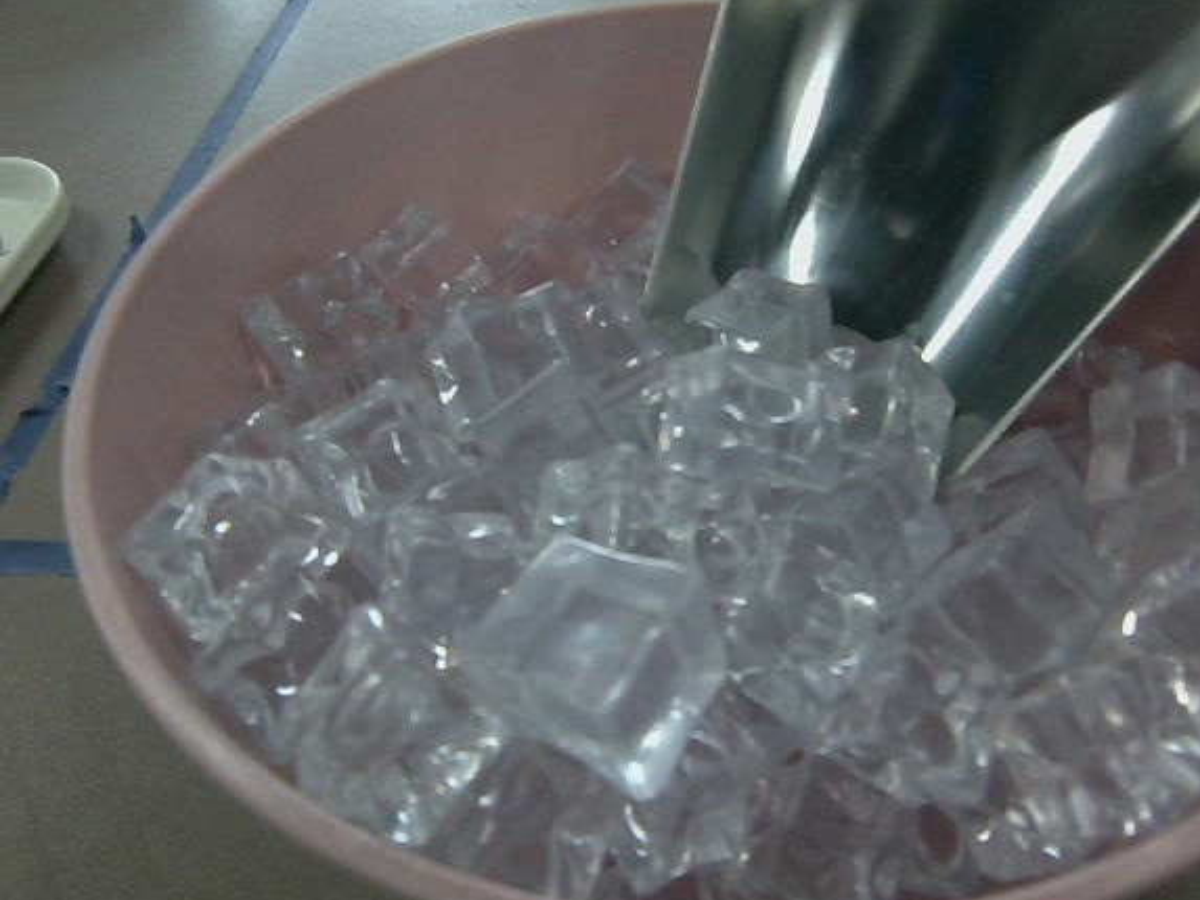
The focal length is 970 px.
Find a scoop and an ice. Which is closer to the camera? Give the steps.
Scoop: at (868, 68), depth: about 18.8 cm
Ice: at (392, 741), depth: about 13.0 cm
Depths: 13.0 < 18.8
Closer to the camera: ice
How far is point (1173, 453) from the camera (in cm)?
17.0
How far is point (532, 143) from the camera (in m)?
0.227
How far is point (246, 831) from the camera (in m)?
0.195
